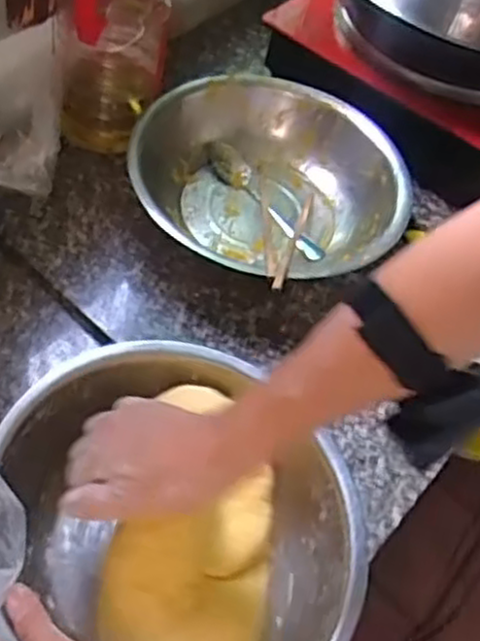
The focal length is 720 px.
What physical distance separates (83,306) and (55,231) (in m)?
0.10

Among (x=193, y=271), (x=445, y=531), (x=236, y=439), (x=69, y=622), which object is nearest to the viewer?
(x=236, y=439)

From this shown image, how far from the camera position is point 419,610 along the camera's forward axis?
4.406ft

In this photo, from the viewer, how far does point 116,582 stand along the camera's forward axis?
459 millimetres

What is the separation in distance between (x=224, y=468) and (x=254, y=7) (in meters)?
0.81

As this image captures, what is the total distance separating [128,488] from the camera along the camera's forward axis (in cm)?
43.4

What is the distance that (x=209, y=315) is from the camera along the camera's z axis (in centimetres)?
68.9

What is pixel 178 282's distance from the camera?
0.70 m

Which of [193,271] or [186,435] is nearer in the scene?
[186,435]

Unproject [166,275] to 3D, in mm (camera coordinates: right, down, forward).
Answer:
(-75, -46, 705)

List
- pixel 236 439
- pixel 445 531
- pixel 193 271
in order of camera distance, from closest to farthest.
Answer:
pixel 236 439, pixel 193 271, pixel 445 531

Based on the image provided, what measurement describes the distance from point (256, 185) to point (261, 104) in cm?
9.7

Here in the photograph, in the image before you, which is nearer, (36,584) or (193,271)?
(36,584)

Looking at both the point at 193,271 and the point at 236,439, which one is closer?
the point at 236,439

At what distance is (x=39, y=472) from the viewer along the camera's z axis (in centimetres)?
55.8

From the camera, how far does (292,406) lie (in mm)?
419

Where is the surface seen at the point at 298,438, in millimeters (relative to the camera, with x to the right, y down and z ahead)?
(31, 66, 436)

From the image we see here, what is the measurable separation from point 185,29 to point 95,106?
28.7cm

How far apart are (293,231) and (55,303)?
259mm

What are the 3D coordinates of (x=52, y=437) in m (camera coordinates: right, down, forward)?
(-0.148, 0.090, 0.555)

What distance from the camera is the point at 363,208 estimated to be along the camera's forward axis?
2.532 feet

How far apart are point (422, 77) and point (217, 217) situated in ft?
0.88

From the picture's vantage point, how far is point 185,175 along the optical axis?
791 millimetres
